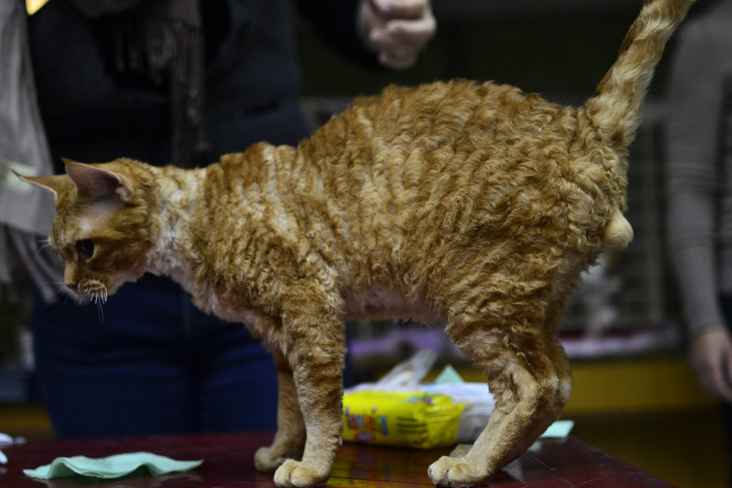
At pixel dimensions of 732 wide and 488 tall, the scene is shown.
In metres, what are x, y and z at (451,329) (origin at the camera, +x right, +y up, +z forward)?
(0.09, -0.09, 0.79)

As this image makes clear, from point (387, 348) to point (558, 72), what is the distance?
2532mm

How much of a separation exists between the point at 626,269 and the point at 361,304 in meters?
2.87

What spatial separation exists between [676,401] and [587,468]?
1568 millimetres

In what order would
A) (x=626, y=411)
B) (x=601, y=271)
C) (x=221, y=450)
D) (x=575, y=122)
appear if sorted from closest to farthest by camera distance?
(x=575, y=122) → (x=221, y=450) → (x=626, y=411) → (x=601, y=271)

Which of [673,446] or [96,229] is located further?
[673,446]

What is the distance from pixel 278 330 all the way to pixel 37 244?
0.57 m

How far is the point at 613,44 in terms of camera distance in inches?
163

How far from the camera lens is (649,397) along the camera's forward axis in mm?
2240

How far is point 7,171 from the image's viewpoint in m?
1.13

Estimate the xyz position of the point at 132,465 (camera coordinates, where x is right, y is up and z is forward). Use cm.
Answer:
(-30, -28, 92)

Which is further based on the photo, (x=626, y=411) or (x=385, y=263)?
(x=626, y=411)

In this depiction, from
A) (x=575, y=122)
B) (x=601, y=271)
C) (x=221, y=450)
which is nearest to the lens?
(x=575, y=122)

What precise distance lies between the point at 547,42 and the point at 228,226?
3853mm

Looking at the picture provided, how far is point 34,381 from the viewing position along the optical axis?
226 centimetres

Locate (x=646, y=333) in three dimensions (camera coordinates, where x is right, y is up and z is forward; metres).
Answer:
(1.04, -0.33, 2.63)

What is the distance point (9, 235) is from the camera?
1.18 metres

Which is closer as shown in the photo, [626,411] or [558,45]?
[626,411]

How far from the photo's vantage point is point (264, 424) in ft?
3.92

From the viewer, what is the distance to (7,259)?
1.18 m

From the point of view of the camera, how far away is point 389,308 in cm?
88

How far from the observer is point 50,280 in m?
1.20

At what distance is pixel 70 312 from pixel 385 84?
11.1ft
